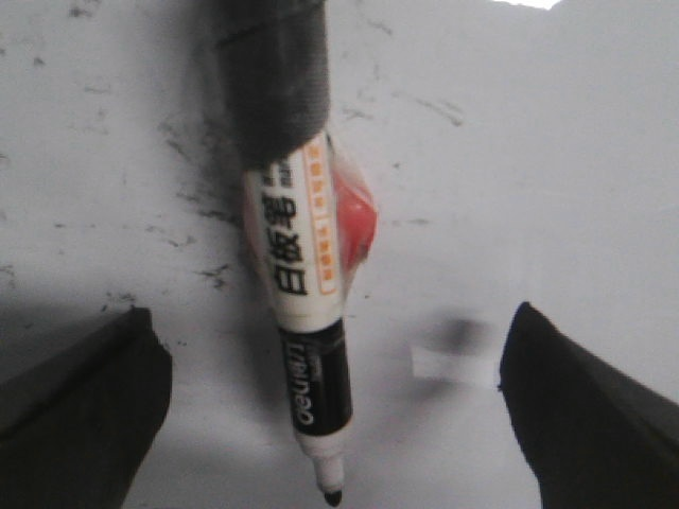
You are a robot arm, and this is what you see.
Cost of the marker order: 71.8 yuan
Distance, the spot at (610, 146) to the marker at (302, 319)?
8.1 centimetres
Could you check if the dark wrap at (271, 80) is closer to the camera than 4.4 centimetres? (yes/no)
No
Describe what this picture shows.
A marker with a black tip points down over a pale surface covered in dark smudges, with dark gripper fingers at the lower left and right edges.
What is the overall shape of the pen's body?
A long cylinder
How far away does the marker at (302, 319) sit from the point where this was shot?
10.4 centimetres
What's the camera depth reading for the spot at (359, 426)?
15.4 centimetres
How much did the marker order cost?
The marker order cost 71.8 yuan.
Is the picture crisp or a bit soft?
The picture is a bit soft and grainy.
